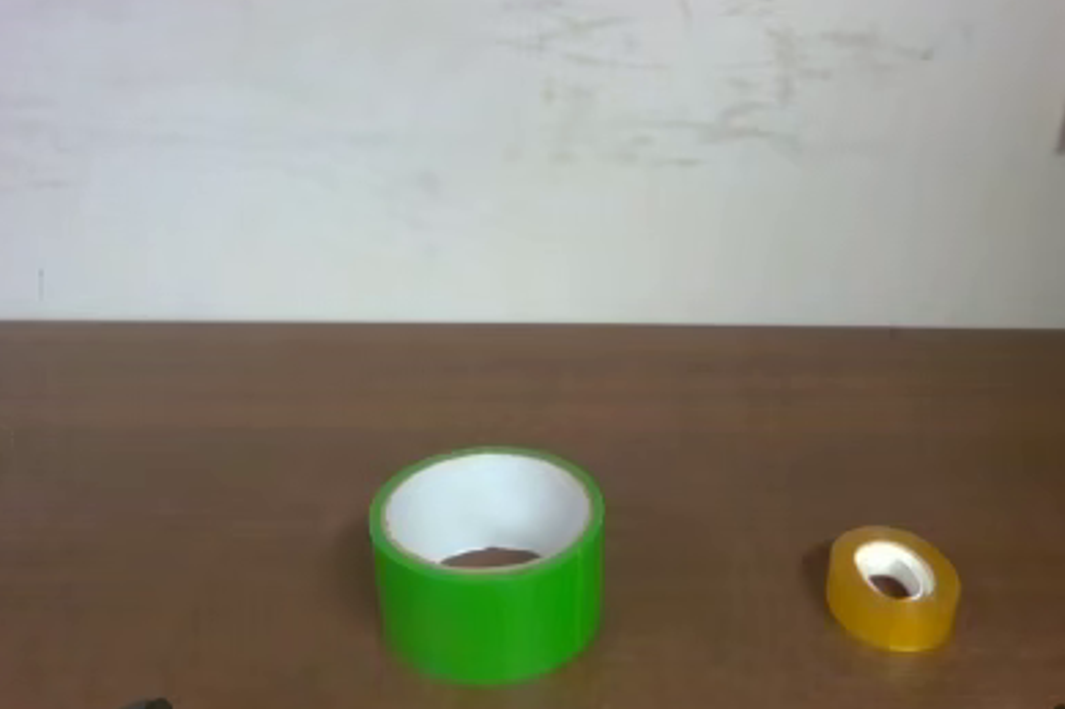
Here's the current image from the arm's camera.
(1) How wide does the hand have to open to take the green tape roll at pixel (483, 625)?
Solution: 3.2 inches
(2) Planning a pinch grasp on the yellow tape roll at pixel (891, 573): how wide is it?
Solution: 2.0 inches
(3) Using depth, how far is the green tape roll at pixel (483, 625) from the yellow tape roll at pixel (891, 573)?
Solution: 7.0 inches
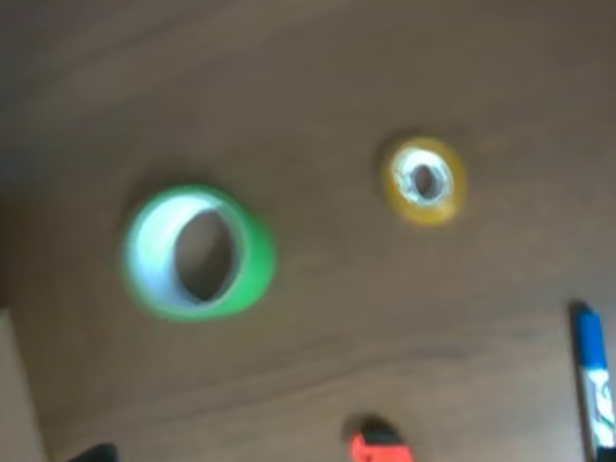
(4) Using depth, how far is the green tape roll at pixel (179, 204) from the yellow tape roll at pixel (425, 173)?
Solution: 6.9 inches
